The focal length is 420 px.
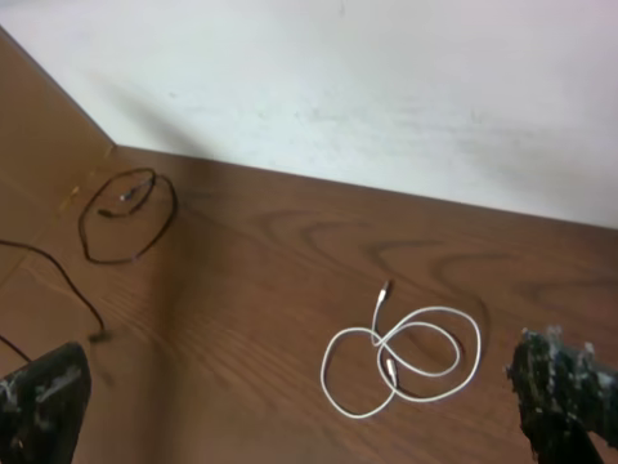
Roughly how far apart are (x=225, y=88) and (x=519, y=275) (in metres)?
0.472

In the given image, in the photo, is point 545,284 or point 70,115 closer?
point 545,284

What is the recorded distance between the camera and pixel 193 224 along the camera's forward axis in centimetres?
75.2

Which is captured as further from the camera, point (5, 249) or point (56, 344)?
point (5, 249)

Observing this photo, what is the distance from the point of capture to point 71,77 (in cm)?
80.7

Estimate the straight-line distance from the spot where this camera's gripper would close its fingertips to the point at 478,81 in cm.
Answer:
41.1

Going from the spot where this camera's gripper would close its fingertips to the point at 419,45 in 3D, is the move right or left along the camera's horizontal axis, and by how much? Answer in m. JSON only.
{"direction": "right", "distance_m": 0.112}

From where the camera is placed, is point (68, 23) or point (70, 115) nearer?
point (68, 23)

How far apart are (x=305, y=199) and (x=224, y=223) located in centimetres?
15.1

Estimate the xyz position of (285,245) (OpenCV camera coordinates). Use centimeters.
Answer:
(-3.8, 2.1, 65.7)

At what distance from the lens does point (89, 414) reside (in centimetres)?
60.5

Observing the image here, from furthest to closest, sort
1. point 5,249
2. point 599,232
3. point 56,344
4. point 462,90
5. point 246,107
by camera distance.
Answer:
point 5,249
point 56,344
point 246,107
point 599,232
point 462,90

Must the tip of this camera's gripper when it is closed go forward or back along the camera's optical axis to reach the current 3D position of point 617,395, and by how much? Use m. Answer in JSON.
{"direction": "back", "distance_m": 0.026}

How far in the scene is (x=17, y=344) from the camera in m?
0.735

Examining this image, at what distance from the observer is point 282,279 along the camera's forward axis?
24.62 inches

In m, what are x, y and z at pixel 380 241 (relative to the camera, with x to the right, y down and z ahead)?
(0.102, 0.014, 0.606)

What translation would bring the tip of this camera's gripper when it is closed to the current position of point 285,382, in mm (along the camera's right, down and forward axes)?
(-27, 159, 442)

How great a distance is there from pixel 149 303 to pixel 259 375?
24.8 cm

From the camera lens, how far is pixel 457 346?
49.3cm

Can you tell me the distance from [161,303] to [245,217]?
0.653 ft

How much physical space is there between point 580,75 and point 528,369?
1.239 feet

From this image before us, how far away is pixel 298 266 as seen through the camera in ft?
2.067

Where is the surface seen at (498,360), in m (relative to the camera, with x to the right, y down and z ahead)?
(0.211, 0.143, 0.471)

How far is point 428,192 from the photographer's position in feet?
2.006

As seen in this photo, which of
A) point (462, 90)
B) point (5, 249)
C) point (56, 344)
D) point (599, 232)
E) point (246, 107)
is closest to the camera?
point (462, 90)

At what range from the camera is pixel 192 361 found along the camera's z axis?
598 mm

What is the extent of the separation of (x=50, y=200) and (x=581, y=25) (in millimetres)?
974
